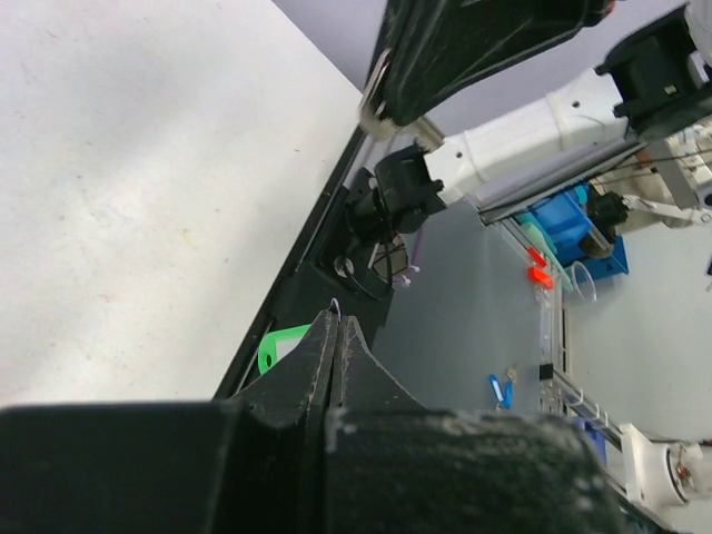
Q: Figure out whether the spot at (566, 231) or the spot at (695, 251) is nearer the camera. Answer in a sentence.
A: The spot at (566, 231) sits closer.
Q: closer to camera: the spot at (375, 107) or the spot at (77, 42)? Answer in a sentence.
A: Pretty sure it's the spot at (375, 107).
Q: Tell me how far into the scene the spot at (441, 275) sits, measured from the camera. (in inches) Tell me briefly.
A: 27.8 inches, roughly.
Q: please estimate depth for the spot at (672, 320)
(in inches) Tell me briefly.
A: Depth: 90.7 inches.
